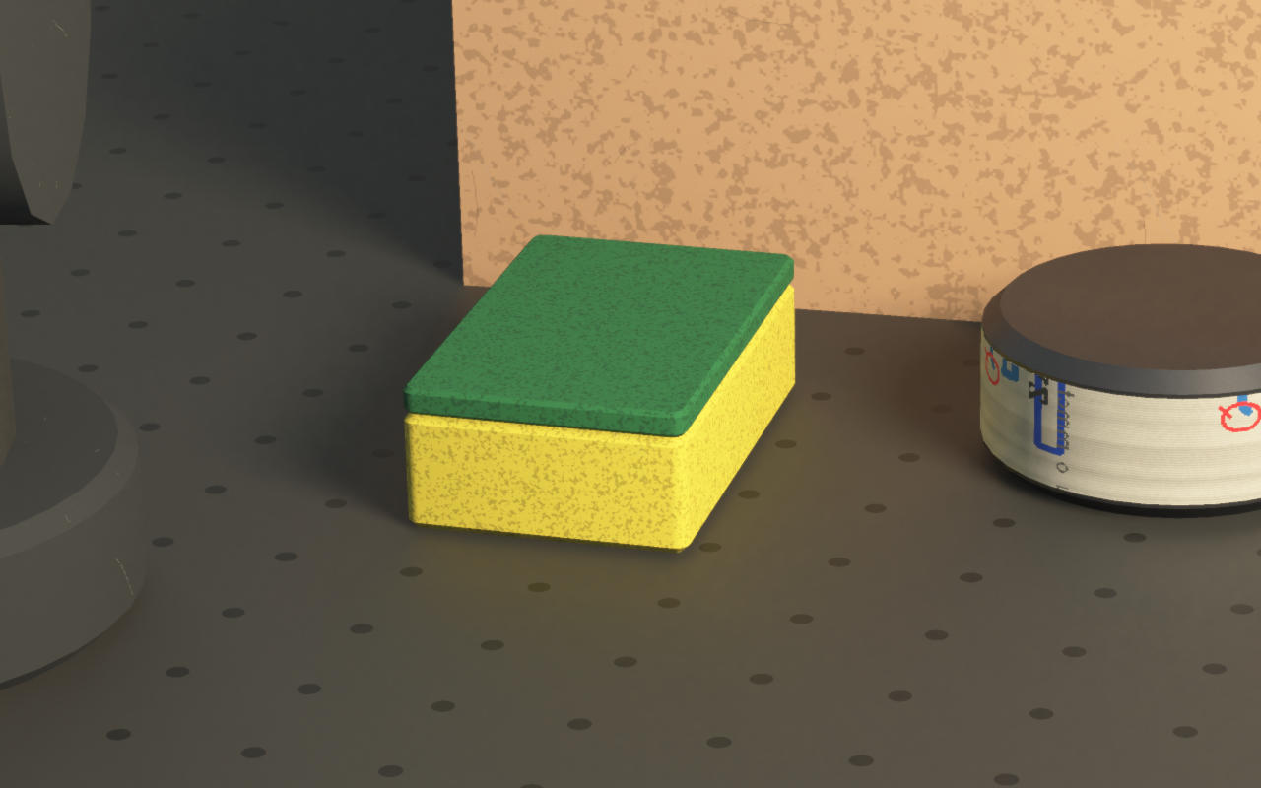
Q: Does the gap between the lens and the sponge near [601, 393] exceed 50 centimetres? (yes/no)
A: Yes
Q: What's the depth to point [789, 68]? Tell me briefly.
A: Estimated at 105.8 centimetres.
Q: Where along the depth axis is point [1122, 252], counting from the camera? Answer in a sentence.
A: It's 101.5 centimetres away.
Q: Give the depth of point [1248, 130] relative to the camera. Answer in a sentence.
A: The camera is 103.5 centimetres from point [1248, 130].
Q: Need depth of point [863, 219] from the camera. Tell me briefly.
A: 106.8 centimetres or so.
